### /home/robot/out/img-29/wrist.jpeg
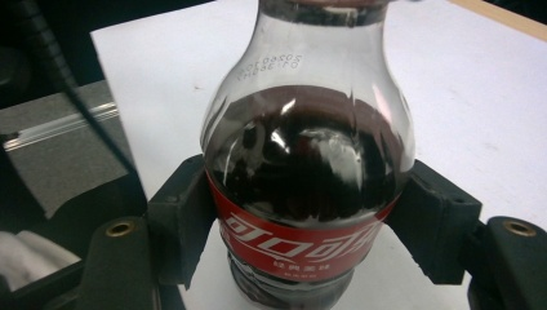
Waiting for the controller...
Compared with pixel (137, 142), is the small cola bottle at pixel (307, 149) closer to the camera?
Yep
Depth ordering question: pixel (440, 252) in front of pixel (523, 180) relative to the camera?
Yep
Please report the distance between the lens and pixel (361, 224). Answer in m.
0.073 meters
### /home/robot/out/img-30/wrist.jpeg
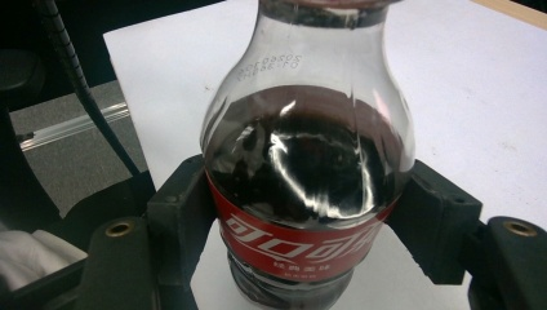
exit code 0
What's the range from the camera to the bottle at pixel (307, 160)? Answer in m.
0.069 meters
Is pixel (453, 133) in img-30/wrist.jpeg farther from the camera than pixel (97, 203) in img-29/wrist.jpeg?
Nope
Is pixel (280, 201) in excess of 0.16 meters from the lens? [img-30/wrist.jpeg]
Nope
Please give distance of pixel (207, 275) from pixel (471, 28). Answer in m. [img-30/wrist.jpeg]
0.419 meters
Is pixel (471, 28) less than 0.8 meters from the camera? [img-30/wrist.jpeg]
Yep
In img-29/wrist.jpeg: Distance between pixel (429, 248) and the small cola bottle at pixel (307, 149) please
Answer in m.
0.047 meters
